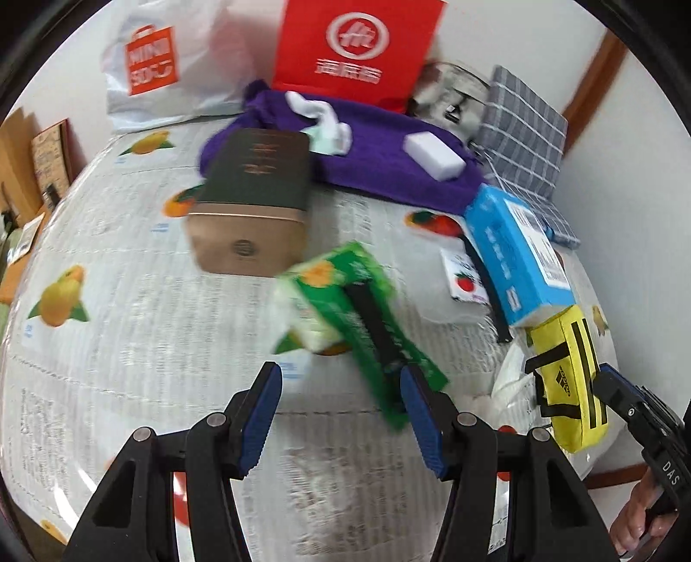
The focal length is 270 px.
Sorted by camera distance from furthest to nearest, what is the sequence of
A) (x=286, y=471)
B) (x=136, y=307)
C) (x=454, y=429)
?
(x=136, y=307) > (x=286, y=471) > (x=454, y=429)

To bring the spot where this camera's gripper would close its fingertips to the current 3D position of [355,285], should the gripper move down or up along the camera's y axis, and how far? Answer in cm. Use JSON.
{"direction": "up", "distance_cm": 4.4}

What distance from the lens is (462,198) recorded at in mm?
280

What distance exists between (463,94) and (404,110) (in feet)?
0.388

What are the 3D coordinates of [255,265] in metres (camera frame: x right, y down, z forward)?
(-0.062, -0.025, 0.183)

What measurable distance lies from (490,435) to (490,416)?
152 millimetres

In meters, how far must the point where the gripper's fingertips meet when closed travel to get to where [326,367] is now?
0.045

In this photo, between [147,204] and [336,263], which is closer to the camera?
[336,263]

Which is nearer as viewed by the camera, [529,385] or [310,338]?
[310,338]

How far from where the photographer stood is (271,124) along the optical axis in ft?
0.899

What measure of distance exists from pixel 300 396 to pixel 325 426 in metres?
0.025

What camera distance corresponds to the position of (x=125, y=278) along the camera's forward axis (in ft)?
0.538

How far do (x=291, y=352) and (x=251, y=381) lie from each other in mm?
33

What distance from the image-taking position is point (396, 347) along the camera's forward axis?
0.568 ft

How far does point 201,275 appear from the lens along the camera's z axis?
0.184 m

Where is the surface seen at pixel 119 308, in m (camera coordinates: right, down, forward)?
(-0.171, 0.006, 0.152)

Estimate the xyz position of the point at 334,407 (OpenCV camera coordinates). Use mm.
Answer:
(-4, 69, 162)

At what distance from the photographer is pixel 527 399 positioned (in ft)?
0.647

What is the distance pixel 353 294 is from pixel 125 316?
0.172 meters

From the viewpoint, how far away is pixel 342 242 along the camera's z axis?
232mm

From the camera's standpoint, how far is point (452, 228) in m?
0.282

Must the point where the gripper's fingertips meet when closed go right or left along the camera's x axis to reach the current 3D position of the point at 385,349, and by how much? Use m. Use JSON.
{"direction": "right", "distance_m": 0.029}

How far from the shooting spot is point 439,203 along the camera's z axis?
282 millimetres

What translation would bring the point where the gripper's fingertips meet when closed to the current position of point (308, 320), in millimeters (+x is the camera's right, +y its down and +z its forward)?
(-21, -22, 34)

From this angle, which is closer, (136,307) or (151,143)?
(136,307)

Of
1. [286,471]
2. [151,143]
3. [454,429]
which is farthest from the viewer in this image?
[151,143]

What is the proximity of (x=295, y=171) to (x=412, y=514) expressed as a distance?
25.5 centimetres
